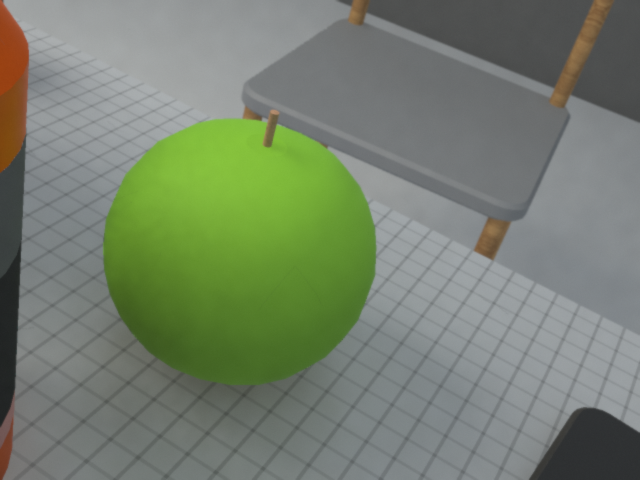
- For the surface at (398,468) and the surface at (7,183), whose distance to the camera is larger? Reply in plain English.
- The surface at (398,468), I'd say.
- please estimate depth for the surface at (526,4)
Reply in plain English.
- The depth is 264.0cm.
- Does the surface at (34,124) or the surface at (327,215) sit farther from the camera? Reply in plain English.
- The surface at (34,124).
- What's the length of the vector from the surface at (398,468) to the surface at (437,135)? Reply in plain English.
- About 100.1cm.
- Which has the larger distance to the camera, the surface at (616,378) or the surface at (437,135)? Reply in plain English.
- I'd go with the surface at (437,135).
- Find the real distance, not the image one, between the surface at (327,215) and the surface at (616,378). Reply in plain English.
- roughly 14.5cm
